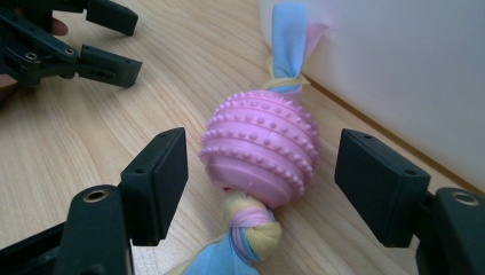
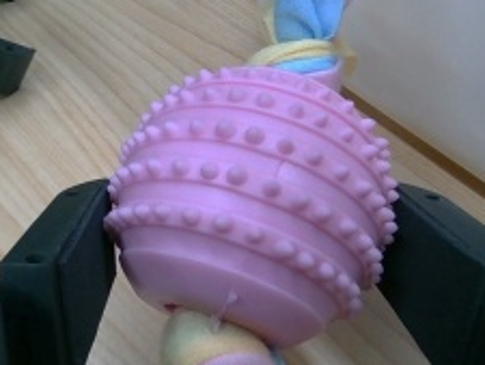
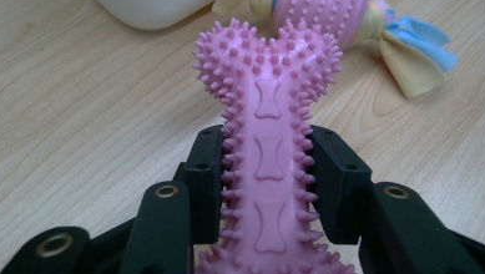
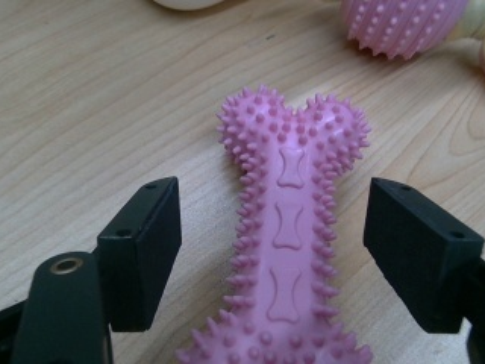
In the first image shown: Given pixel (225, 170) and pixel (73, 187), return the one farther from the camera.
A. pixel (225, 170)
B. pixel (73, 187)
B
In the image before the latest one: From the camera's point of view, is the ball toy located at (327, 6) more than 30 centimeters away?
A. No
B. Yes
A
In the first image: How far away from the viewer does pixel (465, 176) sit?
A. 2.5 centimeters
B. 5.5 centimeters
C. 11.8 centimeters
C
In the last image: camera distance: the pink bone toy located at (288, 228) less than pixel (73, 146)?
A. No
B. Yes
B
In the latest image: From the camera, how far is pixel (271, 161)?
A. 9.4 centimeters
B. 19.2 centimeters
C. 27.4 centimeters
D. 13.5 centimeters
A
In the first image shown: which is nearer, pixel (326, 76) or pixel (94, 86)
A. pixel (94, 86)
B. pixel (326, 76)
B
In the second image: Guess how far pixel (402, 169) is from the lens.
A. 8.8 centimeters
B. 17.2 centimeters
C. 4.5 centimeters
B
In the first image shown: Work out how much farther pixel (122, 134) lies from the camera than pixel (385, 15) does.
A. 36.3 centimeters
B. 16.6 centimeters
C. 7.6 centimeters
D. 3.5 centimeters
C
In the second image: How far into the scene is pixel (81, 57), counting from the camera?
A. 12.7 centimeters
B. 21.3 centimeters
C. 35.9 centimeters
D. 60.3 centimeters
B
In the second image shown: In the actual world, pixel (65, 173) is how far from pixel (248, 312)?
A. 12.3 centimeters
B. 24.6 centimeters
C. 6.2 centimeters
A
